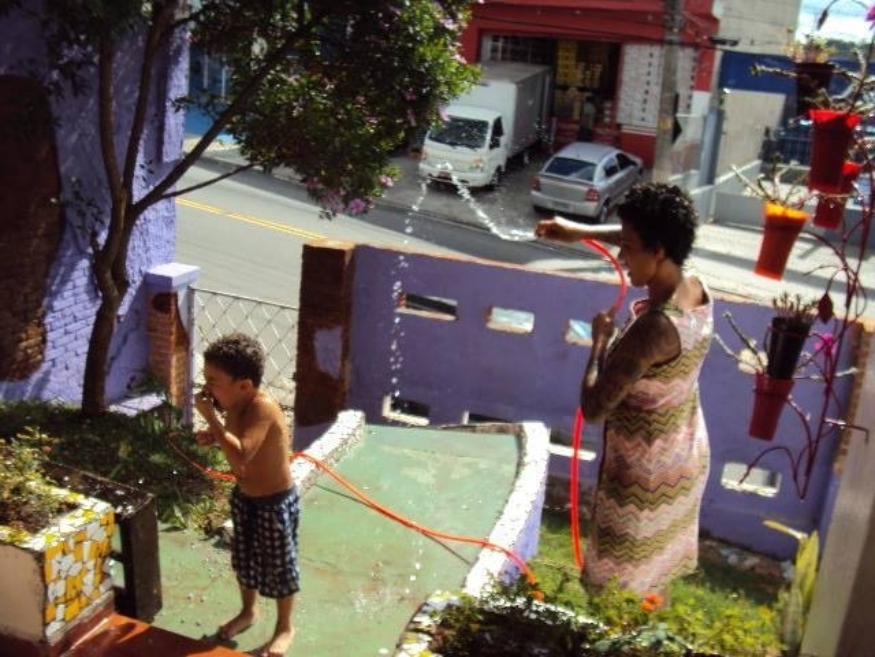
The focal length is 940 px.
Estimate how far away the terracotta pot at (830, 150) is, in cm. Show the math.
Edge pixels: (832, 109), (830, 193)
True span ≈ 26.3 cm
Apparent span = √((832 − 830)² + (193 − 109)²) = 84 px
Depth = focal length × true span ÷ apparent span = 940 × 26.3 ÷ 84 = 294.3 cm
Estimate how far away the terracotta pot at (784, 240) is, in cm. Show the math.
Edge pixels: (788, 206), (768, 278)
True span ≈ 25.1 cm
Apparent span = √((788 − 768)² + (278 − 206)²) = 75 px
Depth = focal length × true span ÷ apparent span = 940 × 25.1 ÷ 75 = 314.6 cm
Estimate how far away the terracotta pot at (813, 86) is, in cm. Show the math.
Edge pixels: (804, 61), (804, 115)
True span ≈ 18.6 cm
Apparent span = 115 − 61 = 54 px
Depth = focal length × true span ÷ apparent span = 940 × 18.6 ÷ 54 = 323.8 cm
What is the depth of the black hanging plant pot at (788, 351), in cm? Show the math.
Edge pixels: (791, 316), (783, 379)
True span ≈ 21.7 cm
Apparent span = √((791 − 783)² + (379 − 316)²) = 64 px
Depth = focal length × true span ÷ apparent span = 940 × 21.7 ÷ 64 = 318.7 cm
